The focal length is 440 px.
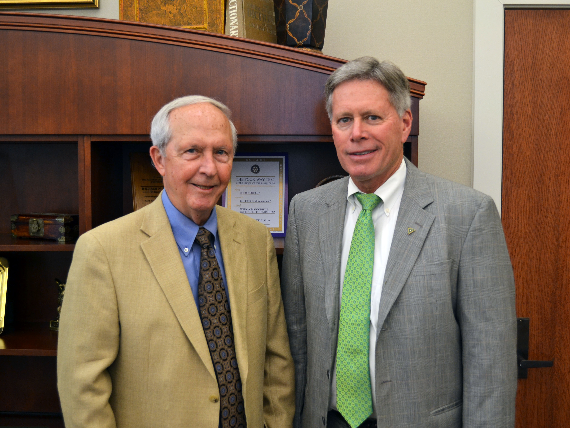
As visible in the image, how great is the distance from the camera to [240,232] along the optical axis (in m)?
1.41

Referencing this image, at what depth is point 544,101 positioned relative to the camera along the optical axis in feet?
6.16

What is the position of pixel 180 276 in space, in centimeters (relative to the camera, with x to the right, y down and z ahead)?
(-29, 17, 122)

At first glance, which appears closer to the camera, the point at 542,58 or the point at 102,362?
the point at 102,362

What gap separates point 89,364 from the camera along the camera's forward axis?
113cm

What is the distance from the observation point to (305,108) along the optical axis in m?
1.62

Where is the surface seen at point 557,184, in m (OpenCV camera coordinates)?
(1.15, -0.12, 1.88)

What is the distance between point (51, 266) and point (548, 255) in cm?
219

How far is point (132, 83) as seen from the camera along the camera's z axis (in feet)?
5.26

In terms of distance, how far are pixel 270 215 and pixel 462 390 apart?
98 cm

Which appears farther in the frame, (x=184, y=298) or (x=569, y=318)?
(x=569, y=318)

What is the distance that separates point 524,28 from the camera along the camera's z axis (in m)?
1.87

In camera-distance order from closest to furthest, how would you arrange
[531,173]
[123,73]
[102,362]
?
[102,362] < [123,73] < [531,173]

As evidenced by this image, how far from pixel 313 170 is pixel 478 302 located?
978mm

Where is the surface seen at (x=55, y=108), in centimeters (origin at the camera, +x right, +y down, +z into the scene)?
(-84, -39, 161)

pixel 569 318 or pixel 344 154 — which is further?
pixel 569 318

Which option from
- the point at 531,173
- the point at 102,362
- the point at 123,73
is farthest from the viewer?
the point at 531,173

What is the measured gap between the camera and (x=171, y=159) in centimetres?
124

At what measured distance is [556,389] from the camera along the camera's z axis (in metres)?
1.91

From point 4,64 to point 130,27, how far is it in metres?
0.49

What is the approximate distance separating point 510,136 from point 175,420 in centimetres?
168

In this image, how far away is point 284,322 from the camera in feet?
4.75

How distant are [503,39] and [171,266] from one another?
1646 millimetres
